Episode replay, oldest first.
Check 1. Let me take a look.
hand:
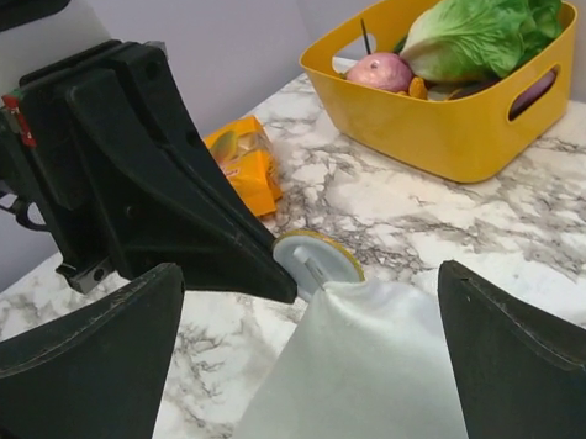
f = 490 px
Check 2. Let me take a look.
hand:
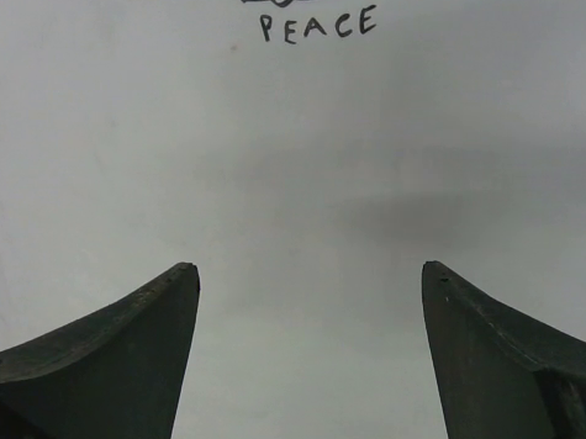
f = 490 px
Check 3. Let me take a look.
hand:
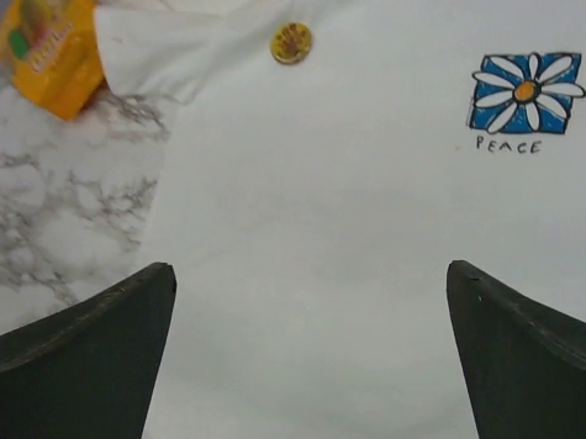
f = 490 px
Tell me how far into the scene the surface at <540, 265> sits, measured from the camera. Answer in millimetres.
approximately 337 mm
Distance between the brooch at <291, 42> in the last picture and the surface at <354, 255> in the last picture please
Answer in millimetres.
approximately 227 mm
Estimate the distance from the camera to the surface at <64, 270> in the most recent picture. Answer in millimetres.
approximately 553 mm
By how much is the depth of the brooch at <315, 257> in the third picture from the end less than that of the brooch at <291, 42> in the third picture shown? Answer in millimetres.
283 mm
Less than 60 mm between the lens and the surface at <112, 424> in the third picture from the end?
no
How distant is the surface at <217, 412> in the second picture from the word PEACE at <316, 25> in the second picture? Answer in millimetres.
approximately 219 mm
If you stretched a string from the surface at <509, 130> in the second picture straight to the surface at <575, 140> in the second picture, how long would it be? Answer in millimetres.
approximately 22 mm
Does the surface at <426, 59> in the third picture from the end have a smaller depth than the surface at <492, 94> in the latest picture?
no
